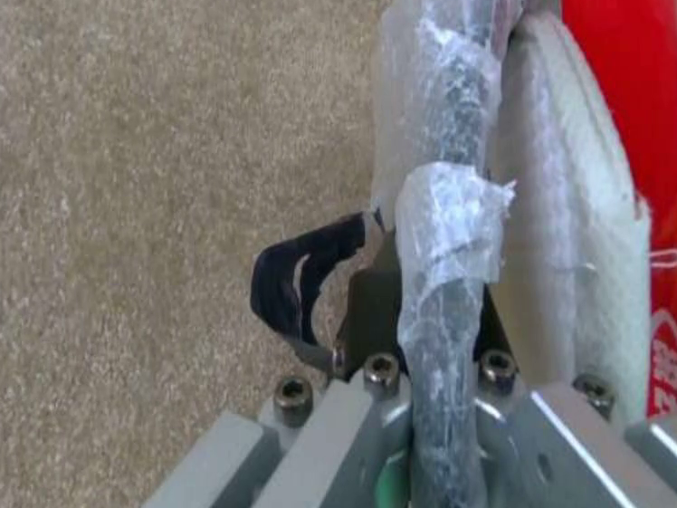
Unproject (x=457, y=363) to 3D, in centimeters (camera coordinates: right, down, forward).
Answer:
(2.7, 1.9, 9.9)

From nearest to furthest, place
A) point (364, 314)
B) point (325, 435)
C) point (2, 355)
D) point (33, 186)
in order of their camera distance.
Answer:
point (325, 435) → point (364, 314) → point (2, 355) → point (33, 186)

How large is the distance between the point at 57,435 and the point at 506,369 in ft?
0.917

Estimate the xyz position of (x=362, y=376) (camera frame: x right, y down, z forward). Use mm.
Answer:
(6, 21, 100)

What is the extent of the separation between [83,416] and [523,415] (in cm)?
28.0

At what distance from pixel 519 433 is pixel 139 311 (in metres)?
0.275

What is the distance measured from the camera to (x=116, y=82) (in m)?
0.340

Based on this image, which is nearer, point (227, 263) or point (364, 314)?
point (364, 314)

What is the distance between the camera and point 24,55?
32.4cm

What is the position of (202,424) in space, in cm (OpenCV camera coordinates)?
(-9.1, 8.6, 30.0)

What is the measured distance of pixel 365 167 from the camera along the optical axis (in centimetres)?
38.9

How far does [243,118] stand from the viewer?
0.365 meters

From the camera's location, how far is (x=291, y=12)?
405 mm

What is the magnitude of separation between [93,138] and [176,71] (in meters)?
0.073

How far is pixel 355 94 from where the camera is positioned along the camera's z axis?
0.405m

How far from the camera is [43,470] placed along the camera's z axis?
268mm

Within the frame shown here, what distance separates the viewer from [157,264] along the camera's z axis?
0.317 m

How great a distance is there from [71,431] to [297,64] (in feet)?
0.881

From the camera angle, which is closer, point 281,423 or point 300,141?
point 281,423

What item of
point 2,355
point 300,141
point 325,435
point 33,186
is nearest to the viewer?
point 325,435

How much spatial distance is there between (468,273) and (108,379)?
266 millimetres

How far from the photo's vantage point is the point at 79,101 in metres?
0.328

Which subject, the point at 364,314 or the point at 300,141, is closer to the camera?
the point at 364,314
